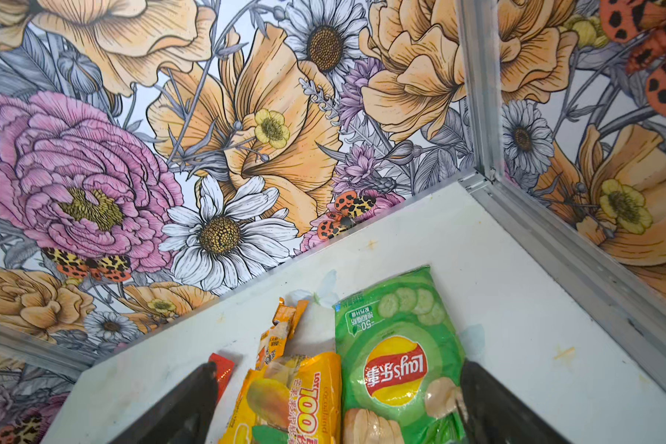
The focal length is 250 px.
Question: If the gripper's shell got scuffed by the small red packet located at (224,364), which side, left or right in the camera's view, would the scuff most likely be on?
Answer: Left

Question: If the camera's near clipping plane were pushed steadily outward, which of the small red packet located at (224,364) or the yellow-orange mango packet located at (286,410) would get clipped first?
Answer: The yellow-orange mango packet

